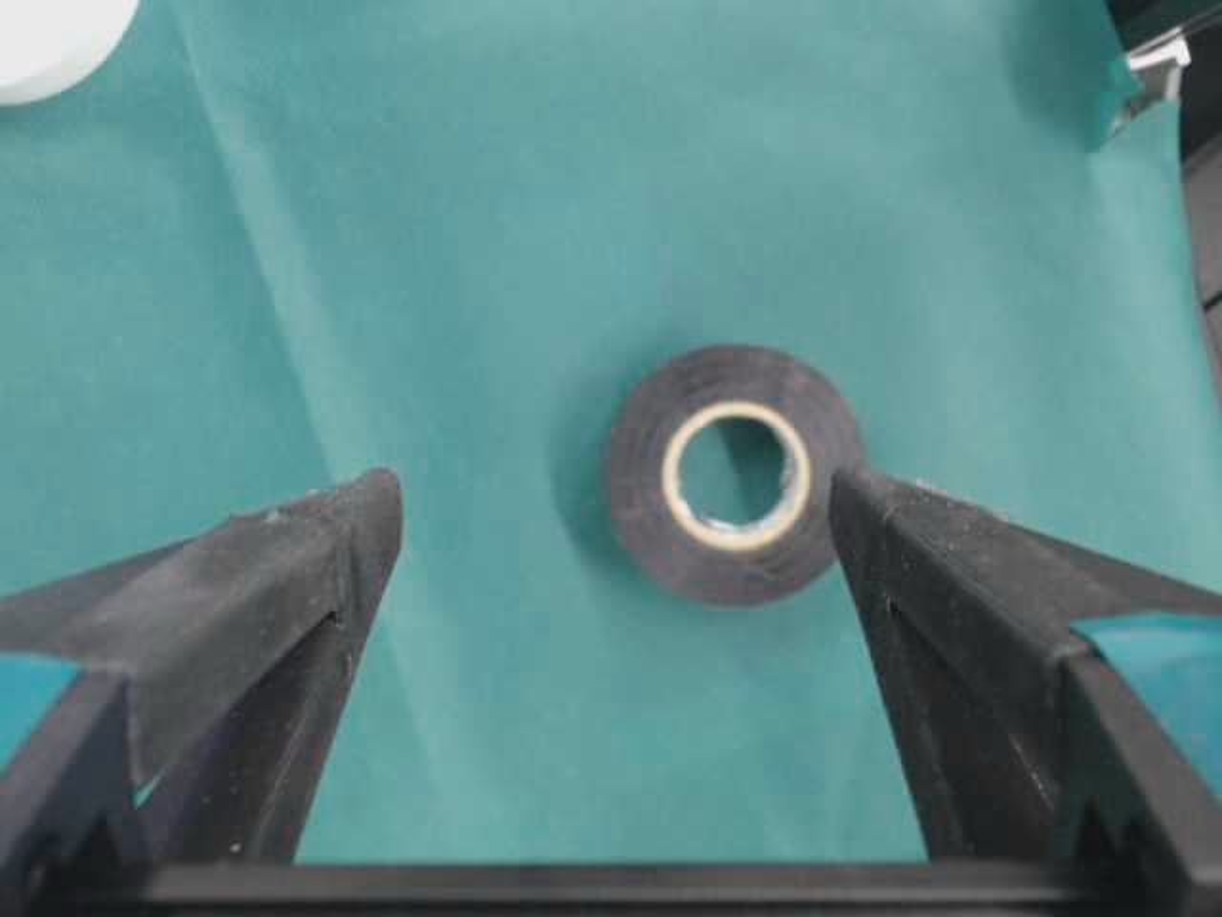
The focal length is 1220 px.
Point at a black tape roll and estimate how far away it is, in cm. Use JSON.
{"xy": [715, 562], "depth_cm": 30.6}
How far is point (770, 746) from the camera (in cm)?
32.9
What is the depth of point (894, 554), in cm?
13.4
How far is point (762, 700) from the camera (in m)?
0.328
